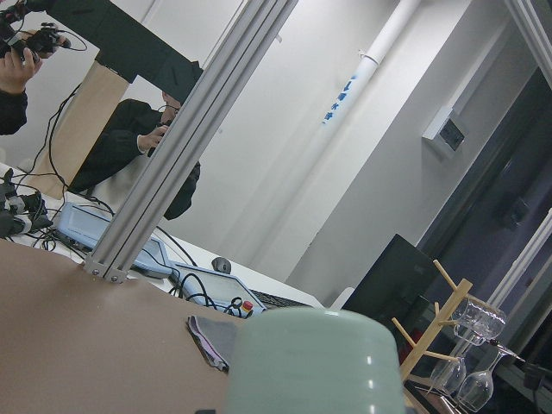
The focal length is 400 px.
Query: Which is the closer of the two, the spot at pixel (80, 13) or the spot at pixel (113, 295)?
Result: spot at pixel (113, 295)
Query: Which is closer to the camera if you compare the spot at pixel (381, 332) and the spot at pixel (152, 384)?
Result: spot at pixel (381, 332)
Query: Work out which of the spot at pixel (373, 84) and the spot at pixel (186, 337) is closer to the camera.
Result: spot at pixel (186, 337)
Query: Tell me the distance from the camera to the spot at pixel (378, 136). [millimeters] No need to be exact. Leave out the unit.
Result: 2564
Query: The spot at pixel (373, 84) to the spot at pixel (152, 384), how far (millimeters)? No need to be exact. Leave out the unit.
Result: 2600
